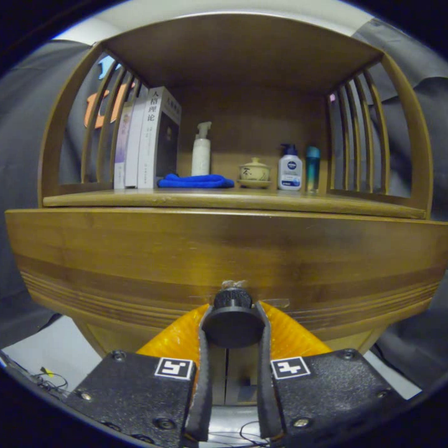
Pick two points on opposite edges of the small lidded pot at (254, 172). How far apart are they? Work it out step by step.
Real size ≈ 6.8 cm
Opposite edges: (239, 172), (270, 173)
Size in pixels = √((270 - 239)² + (173 - 172)²) = 31 px
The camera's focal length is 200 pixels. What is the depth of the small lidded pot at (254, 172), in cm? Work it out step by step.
Distance = focal length × real size / size in pixels = 200 × 6.8 / 31 = 43.9 cm
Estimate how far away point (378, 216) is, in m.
0.154
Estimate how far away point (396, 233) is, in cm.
15.4
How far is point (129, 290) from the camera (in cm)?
15.9
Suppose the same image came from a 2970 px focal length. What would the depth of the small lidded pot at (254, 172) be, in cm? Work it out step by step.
Distance = focal length × real size / size in pixels = 2970 × 6.8 / 31 = 651.5 cm
